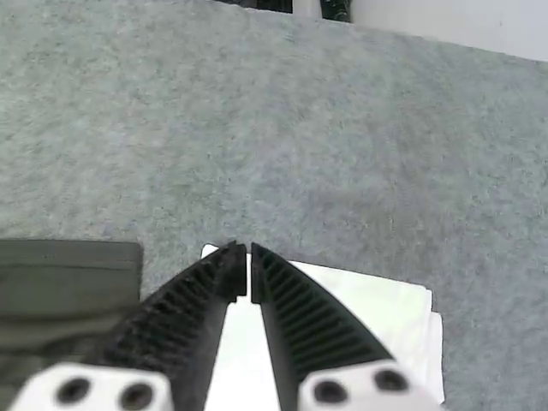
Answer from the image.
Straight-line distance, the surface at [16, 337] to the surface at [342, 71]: 305 millimeters.
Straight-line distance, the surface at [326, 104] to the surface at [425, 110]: 90 millimeters.
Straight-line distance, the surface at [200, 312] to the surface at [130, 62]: 249 millimeters.
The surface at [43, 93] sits 276 millimeters from the camera.
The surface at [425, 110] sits 339 millimeters from the camera.
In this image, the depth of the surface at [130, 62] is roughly 294 millimeters.
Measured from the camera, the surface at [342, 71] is 332 millimeters away.
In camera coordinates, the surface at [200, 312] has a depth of 101 millimeters.
